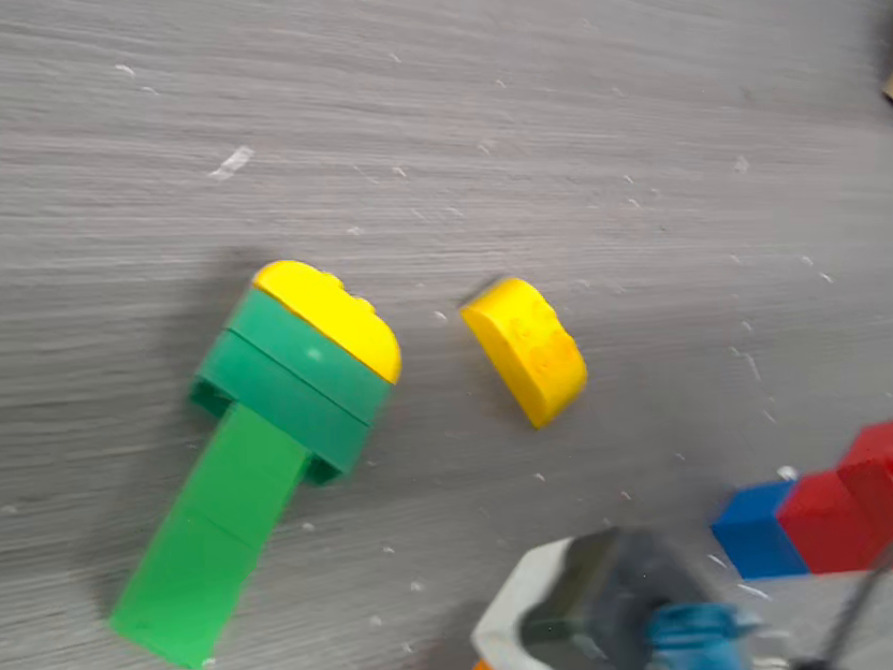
Based on the photo, the length of the loose yellow rounded brick at x=526, y=351 is estimated at 6.1 cm.
The true width of the loose yellow rounded brick at x=526, y=351 is 3.7 cm.
Seen from the camera, the loose yellow rounded brick at x=526, y=351 lies at a depth of 31.9 cm.
